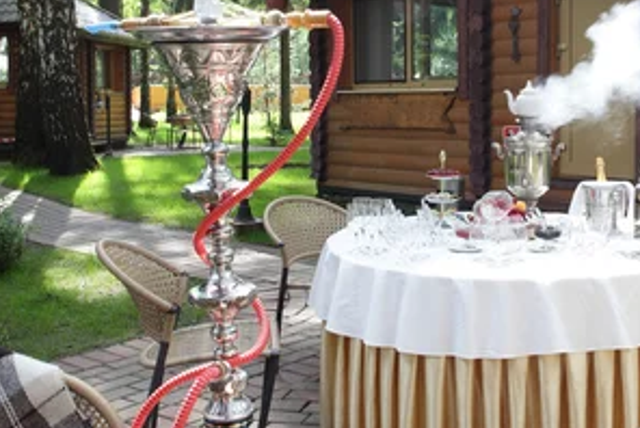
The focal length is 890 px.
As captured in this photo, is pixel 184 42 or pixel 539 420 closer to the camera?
pixel 184 42

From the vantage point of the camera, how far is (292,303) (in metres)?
6.42

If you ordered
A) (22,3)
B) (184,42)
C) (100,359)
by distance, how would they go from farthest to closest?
(22,3)
(100,359)
(184,42)

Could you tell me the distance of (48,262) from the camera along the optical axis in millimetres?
7679

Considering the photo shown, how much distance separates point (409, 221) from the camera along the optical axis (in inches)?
155

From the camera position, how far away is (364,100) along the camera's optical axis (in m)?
10.5

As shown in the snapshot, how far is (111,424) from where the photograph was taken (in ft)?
7.76

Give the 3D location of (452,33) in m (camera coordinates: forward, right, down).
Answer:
(9.71, 1.46, -1.99)

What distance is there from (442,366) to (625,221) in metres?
1.43

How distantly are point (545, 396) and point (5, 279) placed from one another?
5.23m

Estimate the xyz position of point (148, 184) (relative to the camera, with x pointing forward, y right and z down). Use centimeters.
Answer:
(1246, -227, -39)

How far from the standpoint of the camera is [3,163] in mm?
15808

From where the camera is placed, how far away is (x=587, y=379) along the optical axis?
2954mm

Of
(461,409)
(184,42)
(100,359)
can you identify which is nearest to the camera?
(184,42)

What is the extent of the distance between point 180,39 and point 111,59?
63.8 feet

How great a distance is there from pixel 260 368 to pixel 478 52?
5.14 meters

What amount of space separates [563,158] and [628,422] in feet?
19.7

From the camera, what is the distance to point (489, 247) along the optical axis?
135 inches

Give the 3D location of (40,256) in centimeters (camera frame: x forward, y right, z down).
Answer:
(792, -232, 35)

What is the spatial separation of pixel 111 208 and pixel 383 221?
7.26m

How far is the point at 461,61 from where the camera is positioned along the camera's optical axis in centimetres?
920

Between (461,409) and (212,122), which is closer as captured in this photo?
(212,122)
